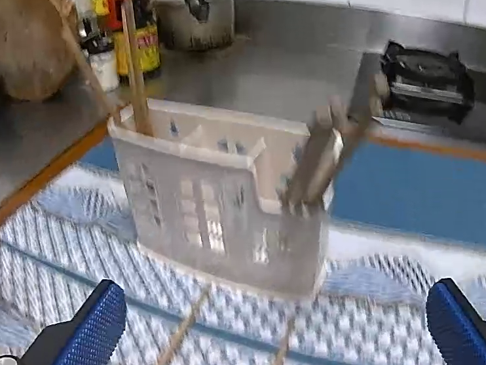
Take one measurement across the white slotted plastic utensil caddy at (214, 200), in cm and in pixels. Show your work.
Actual size ≈ 15.3 cm
Endpoints: (201, 273), (231, 111)
Size in the image = √((231 - 201)² + (273 - 111)²) = 165 px
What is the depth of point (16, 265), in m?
0.377
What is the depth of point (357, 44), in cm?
107.2
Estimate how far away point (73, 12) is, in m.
0.694
